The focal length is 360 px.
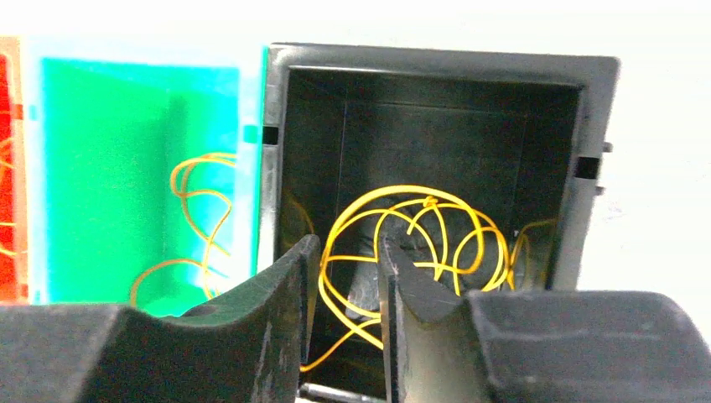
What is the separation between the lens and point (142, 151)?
222mm

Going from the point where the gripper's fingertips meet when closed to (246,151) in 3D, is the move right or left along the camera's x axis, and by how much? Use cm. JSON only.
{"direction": "left", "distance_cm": 4.0}

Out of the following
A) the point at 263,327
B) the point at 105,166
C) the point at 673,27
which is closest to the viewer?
the point at 263,327

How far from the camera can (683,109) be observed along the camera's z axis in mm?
176

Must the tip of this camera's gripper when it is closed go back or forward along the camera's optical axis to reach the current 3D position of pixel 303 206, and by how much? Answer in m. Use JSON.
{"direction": "forward", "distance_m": 0.019}

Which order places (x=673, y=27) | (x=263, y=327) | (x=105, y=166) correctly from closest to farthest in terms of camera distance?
1. (x=263, y=327)
2. (x=673, y=27)
3. (x=105, y=166)

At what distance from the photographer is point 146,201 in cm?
22.9

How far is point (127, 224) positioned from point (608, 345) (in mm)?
248

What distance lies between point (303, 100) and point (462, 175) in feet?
0.32

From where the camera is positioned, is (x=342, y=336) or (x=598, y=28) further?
(x=342, y=336)

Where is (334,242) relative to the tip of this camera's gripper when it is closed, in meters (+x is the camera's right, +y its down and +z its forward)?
(-0.010, 0.007, 0.069)

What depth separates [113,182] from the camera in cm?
20.5

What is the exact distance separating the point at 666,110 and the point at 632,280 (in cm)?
8.8

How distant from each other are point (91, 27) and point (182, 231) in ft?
0.50

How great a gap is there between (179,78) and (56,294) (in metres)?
0.12

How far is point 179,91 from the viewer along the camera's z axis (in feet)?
0.75

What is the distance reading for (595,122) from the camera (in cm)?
11.5

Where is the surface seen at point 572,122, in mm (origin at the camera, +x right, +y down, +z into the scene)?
(69, -25, 119)

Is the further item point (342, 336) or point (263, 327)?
point (342, 336)

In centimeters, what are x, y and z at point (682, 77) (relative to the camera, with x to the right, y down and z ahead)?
(15.5, -5.9, 17.4)

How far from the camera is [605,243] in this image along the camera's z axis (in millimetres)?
190

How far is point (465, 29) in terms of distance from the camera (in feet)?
0.64

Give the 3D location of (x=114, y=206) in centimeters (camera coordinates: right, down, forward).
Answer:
(-14.2, 0.4, 20.7)

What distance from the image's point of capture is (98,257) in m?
0.20

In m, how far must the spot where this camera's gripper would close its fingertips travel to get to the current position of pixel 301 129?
0.05

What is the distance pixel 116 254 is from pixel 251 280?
16.5 cm
